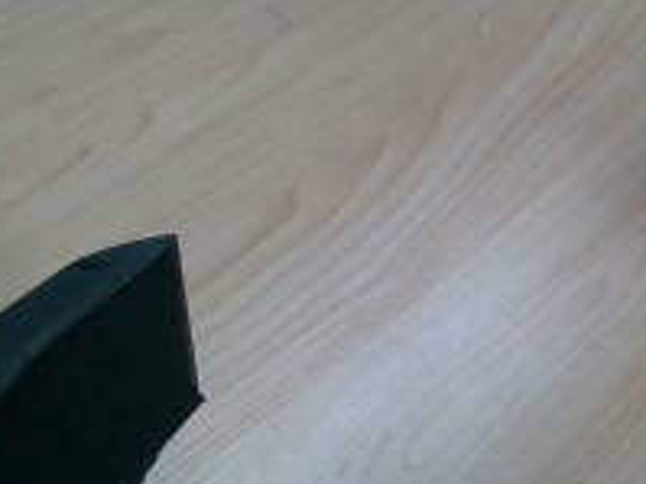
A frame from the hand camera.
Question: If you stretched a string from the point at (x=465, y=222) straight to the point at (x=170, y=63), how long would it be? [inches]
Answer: approx 7.8 inches

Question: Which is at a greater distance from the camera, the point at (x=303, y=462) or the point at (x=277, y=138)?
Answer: The point at (x=277, y=138) lies farther out.

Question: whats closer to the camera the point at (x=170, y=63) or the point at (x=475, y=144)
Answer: Going with the point at (x=475, y=144).

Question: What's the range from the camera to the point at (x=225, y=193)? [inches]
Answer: Maybe 12.8 inches.

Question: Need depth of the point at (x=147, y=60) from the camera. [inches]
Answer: 16.0 inches or so.

